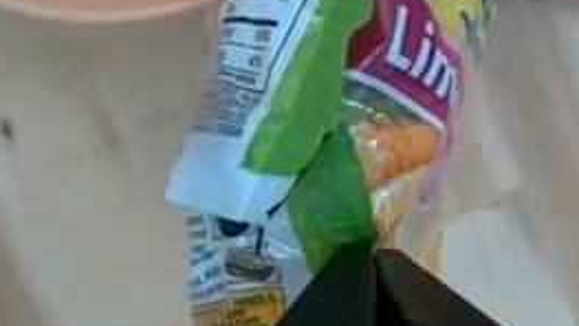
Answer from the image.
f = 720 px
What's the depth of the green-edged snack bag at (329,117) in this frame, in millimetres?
About 113 millimetres.
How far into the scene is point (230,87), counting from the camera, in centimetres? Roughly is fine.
About 12 centimetres.
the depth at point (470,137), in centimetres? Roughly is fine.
About 27 centimetres.
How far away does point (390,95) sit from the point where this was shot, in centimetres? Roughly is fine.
About 12 centimetres.
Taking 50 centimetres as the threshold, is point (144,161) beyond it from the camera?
Nope.
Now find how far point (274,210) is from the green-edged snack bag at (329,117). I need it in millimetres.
About 17 millimetres.
